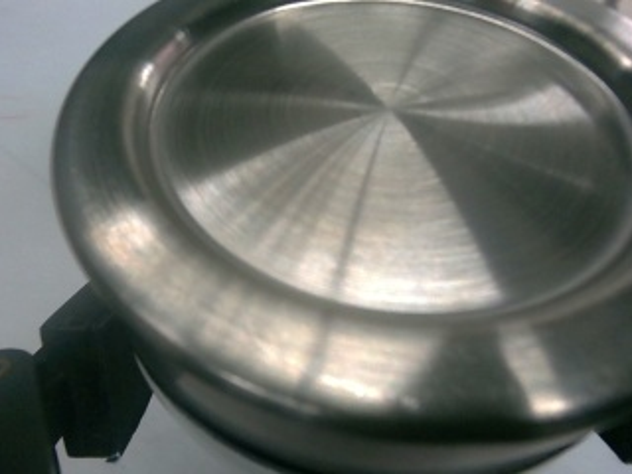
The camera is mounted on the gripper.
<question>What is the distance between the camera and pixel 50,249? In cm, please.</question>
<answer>around 20.6 cm</answer>
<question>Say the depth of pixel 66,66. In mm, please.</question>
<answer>around 305 mm</answer>
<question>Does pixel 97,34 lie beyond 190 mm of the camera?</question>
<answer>yes</answer>
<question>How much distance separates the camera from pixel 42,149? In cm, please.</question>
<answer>around 25.1 cm</answer>
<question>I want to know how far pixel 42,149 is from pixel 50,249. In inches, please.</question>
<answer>around 3.2 in</answer>
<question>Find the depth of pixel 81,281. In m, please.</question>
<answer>around 0.195 m</answer>
